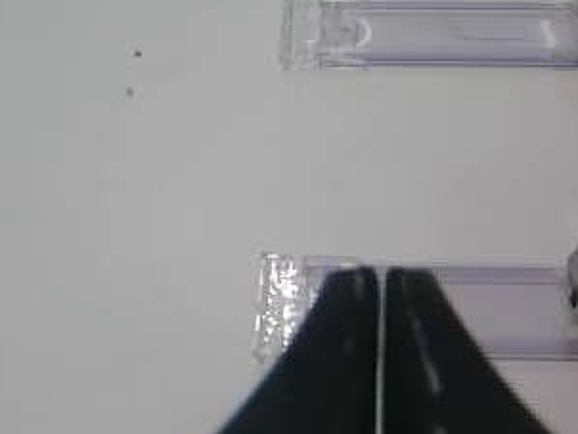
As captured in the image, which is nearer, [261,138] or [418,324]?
[418,324]

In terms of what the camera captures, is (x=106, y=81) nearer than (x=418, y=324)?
No

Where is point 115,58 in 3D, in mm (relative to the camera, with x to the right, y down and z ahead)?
(-76, -70, 417)

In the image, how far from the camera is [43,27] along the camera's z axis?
1.415ft

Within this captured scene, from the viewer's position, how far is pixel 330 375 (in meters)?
0.09

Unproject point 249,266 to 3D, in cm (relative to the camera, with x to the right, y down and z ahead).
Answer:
(-1.4, 1.8, 35.9)

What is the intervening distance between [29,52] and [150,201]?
10.1 centimetres

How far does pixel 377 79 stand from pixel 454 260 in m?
0.09

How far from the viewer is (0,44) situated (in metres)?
0.43

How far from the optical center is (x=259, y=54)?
408 millimetres

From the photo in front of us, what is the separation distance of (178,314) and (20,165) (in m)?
0.10

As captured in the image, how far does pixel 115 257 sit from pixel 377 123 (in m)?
0.12

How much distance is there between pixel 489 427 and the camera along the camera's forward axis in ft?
0.27

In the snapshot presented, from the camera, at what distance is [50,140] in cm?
40.1

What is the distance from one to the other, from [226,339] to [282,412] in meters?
0.26

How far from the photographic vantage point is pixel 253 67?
40.5 cm

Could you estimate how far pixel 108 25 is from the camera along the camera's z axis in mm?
426

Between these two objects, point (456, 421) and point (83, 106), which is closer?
point (456, 421)

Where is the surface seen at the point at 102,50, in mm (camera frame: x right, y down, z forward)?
(-83, -74, 420)

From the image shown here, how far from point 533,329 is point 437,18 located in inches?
5.86

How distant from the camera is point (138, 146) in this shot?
0.39 m
